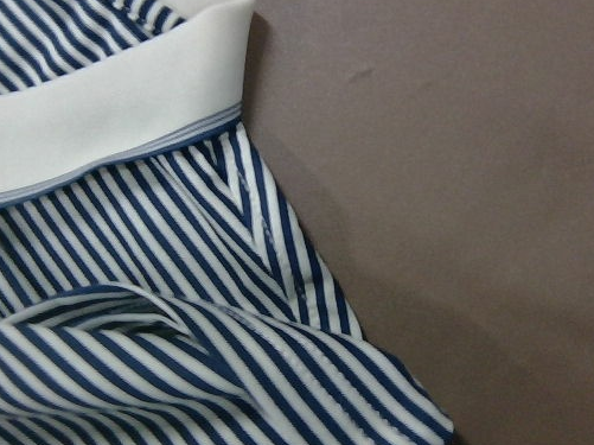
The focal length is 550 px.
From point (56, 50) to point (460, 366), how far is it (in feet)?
0.57

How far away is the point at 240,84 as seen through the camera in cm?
17.8

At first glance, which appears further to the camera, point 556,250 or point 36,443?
point 36,443

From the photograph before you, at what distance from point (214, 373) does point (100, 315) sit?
0.04m

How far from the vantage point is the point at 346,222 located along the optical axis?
175 millimetres

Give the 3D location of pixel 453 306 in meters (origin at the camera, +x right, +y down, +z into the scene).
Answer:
(0.047, 0.025, 0.168)

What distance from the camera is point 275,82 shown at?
182 mm

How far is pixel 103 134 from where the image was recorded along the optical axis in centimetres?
18.3

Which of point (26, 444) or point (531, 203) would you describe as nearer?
point (531, 203)

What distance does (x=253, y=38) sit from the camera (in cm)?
18.5

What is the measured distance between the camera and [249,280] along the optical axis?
6.96 inches

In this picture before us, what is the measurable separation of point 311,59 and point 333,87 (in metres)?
0.01

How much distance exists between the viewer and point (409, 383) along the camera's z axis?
157 mm

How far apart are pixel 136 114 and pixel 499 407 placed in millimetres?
145

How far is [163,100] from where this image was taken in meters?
0.18

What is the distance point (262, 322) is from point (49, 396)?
6.9 centimetres

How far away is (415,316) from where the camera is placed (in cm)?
17.0

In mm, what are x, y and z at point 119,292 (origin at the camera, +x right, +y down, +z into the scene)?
(-53, 21, 164)

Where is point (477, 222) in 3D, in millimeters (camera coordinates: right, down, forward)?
(54, 0, 167)

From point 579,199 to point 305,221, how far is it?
8.1cm
